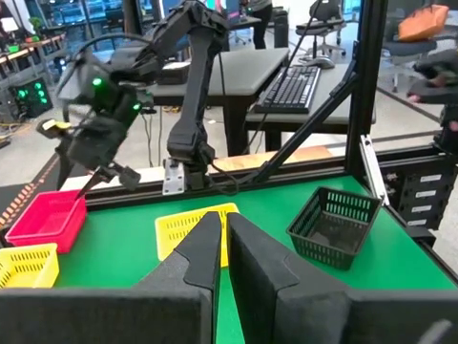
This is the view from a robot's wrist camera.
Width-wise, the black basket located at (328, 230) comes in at 0.116 m.
